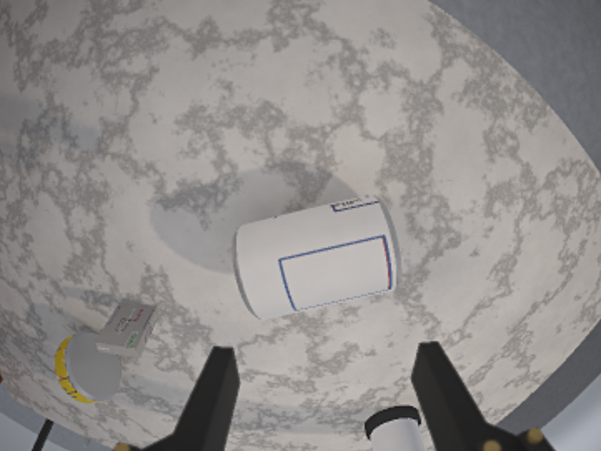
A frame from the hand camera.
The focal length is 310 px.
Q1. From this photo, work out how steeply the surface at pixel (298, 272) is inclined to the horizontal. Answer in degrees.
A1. 20 degrees

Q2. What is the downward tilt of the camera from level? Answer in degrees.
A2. 66 degrees

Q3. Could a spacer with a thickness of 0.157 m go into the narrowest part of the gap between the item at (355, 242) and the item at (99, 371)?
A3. yep

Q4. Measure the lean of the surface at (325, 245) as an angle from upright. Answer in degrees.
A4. 50 degrees

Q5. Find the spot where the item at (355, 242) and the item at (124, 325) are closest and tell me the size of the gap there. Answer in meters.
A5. 0.119 m

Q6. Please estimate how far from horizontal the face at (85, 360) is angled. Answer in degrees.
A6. 90 degrees

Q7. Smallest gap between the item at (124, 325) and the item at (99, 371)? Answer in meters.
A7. 0.055 m

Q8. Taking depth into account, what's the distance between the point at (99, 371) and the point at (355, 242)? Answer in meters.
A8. 0.314 m

